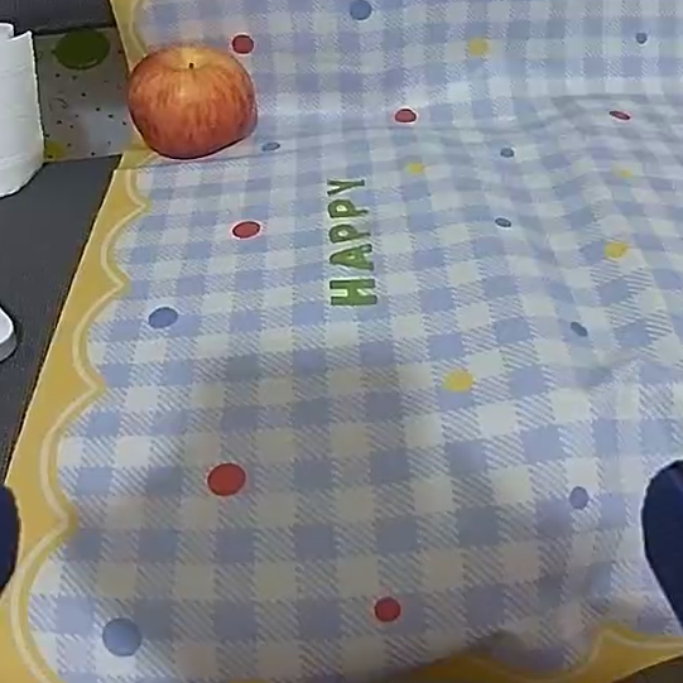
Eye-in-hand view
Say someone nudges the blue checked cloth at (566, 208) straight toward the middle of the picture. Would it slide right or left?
left
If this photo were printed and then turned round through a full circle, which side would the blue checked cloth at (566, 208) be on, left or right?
right
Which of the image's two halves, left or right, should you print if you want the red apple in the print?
left
